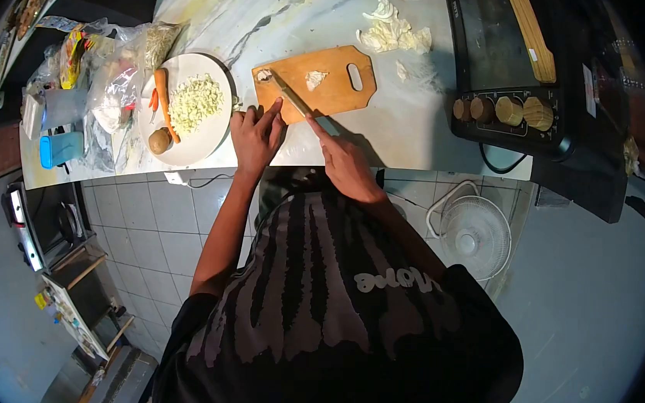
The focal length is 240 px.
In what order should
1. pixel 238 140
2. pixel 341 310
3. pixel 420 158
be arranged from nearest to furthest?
1. pixel 341 310
2. pixel 238 140
3. pixel 420 158

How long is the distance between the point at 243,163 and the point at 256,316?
315 mm

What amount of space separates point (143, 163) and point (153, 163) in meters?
0.04

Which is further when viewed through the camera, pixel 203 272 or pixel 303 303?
pixel 203 272

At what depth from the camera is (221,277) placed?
0.36 metres

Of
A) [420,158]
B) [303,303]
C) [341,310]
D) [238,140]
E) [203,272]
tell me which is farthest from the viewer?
[420,158]

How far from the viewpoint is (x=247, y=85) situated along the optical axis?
429mm

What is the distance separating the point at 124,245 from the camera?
1.63m

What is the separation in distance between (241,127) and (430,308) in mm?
409

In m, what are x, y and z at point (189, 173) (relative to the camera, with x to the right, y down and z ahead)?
(-0.424, -0.093, 0.672)

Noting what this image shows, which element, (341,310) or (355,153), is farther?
(355,153)

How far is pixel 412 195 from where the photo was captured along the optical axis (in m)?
1.47

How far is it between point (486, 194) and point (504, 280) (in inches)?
31.55

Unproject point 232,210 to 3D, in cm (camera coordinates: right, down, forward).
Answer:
(-16.9, 1.6, 42.2)

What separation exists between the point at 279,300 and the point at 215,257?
0.731 ft

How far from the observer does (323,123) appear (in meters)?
0.46

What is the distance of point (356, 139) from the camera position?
46.7cm

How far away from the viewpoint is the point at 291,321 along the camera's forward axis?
0.20 meters

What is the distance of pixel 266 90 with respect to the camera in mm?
421

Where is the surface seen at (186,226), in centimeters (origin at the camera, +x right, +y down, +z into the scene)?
(-99.9, 17.6, 153.1)

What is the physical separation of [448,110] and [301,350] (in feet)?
1.70

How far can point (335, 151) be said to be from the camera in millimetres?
393

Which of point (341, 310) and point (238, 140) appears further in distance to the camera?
point (238, 140)
